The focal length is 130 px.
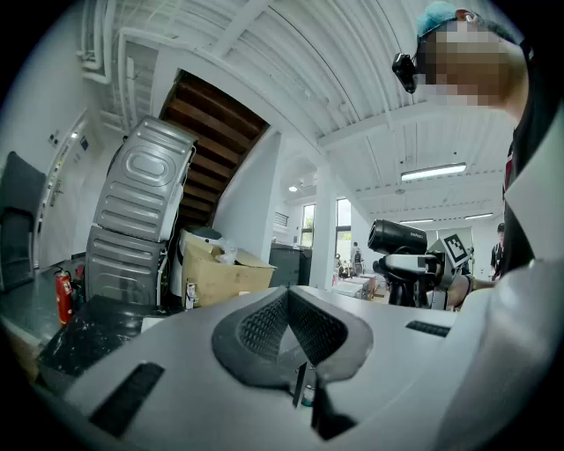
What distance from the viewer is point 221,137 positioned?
1.506 meters

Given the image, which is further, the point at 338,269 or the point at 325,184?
the point at 338,269

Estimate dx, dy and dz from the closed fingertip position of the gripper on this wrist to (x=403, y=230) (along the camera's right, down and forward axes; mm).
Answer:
(210, -41, 85)

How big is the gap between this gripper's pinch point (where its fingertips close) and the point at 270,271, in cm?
90.4

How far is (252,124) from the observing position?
4.833 feet

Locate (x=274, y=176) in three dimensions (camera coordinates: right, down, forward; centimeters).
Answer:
(-9.8, -50.8, 139.4)

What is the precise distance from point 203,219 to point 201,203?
1.227 feet

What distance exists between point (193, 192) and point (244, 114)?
144.3 cm

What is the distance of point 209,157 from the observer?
5.512ft

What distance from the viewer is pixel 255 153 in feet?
6.108

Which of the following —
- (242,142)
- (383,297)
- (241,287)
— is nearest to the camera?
(241,287)

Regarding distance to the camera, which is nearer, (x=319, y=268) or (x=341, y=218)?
(x=319, y=268)

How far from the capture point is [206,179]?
6.255 ft

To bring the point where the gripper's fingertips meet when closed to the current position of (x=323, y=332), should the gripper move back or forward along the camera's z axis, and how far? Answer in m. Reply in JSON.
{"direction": "back", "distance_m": 0.044}

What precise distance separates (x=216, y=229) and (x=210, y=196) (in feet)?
1.973

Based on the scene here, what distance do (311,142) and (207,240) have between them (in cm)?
184.0

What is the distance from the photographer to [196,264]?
0.656 meters

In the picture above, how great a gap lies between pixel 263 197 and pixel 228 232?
2.738 feet

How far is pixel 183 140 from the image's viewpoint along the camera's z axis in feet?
2.553

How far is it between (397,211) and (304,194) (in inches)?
134.11

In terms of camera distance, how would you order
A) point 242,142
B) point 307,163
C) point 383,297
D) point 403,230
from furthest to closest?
point 383,297, point 307,163, point 242,142, point 403,230

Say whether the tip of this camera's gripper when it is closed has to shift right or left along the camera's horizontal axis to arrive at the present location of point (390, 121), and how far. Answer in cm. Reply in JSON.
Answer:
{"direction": "right", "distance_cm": 120.2}

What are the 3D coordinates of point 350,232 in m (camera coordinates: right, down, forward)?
(2.101, 0.306, 3.928)

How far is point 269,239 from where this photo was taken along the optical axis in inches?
50.60

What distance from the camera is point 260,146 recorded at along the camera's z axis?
1.784 meters

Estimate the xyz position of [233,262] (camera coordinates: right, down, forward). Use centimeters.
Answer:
(-35.3, 28.3, 89.5)

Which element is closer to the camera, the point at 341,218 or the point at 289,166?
the point at 289,166
